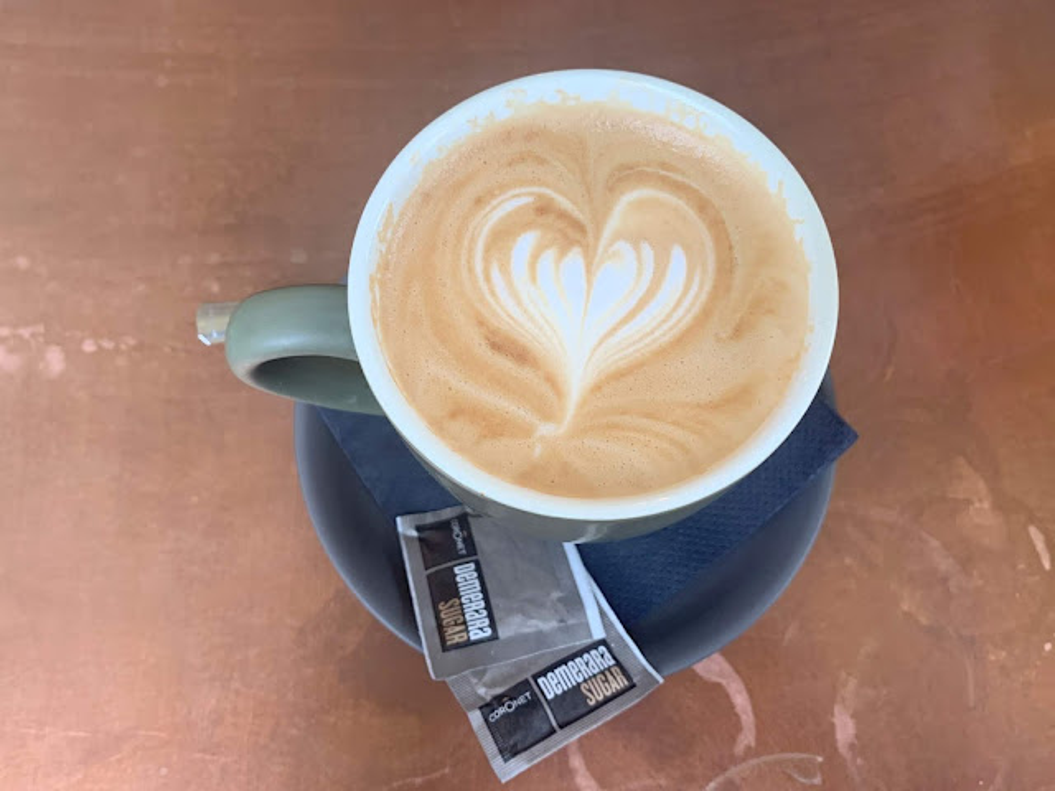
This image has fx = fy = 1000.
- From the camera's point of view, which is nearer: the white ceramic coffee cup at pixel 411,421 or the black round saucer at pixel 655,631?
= white ceramic coffee cup
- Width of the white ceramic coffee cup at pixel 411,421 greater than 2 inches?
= Yes
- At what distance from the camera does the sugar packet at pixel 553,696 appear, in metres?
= 0.264
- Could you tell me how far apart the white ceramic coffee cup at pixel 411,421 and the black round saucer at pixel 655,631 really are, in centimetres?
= 9.7
